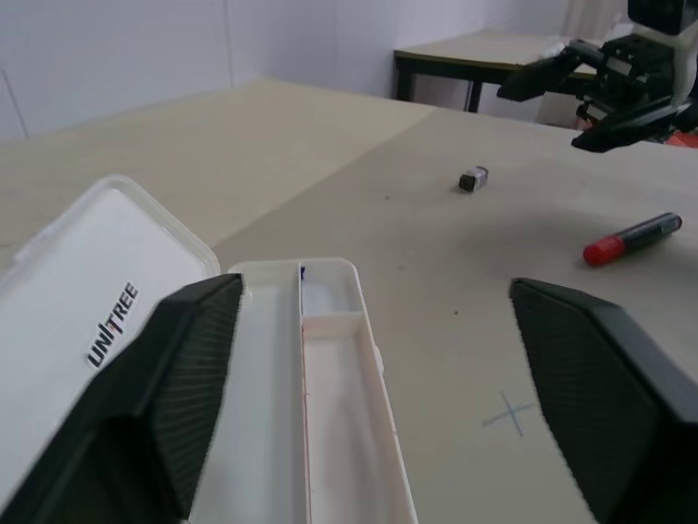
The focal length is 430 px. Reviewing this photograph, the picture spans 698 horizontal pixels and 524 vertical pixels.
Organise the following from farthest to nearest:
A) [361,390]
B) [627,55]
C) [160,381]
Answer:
[627,55] → [361,390] → [160,381]

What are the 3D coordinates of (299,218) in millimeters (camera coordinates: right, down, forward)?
(-43, -39, 392)

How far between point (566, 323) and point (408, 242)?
0.275m

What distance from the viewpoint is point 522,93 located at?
0.352 metres

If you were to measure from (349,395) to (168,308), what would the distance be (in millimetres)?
155

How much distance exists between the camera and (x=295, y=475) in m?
0.180

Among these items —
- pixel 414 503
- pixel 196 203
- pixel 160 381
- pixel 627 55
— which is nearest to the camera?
pixel 160 381

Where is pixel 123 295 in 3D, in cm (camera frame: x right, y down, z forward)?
(-10.6, 1.6, 20.5)

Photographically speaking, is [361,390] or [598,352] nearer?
[598,352]

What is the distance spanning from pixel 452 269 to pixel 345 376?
132 millimetres

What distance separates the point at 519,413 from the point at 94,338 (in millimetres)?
197

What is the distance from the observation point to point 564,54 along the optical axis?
1.087 ft

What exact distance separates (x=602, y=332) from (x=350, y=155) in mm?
499

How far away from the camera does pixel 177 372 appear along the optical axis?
0.064 m

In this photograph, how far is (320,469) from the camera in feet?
0.600

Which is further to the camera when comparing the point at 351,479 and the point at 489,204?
the point at 489,204

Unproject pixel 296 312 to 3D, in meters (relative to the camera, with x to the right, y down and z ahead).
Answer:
(-0.031, 0.031, 0.268)

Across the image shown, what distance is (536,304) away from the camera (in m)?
0.092

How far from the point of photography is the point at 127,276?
0.211 metres

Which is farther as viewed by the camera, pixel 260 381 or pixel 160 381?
pixel 260 381

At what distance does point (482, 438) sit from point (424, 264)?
14.6 centimetres

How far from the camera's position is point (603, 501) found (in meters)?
0.069

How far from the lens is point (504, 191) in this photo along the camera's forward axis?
0.450 metres
